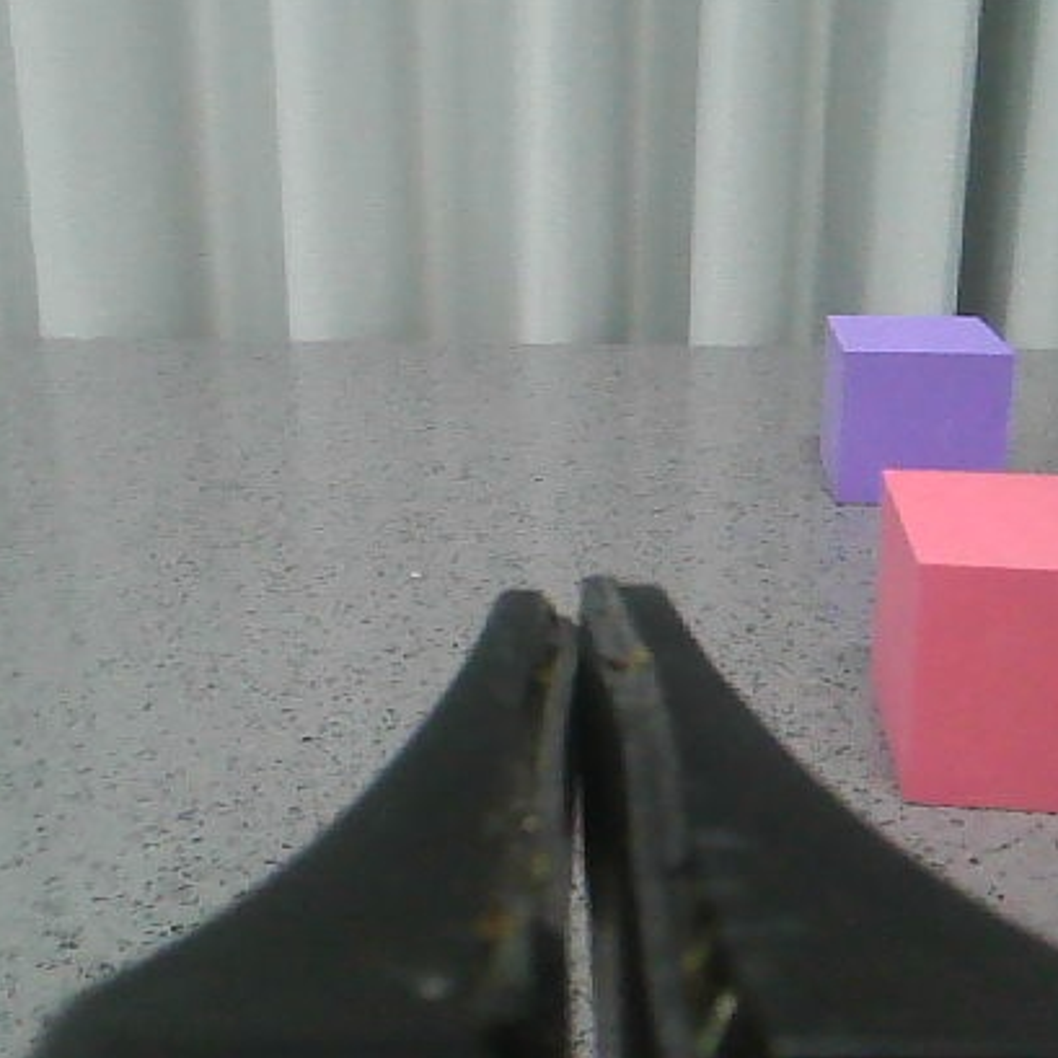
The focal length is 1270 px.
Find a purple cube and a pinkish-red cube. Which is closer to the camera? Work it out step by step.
Purple cube: at (919, 386), depth ≈ 46.7 cm
Pinkish-red cube: at (1033, 645), depth ≈ 28.3 cm
Compare the depths: 28.3 < 46.7
Closer: pinkish-red cube
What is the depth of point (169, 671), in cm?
36.0
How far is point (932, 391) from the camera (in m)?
0.467
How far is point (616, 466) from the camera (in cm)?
52.5
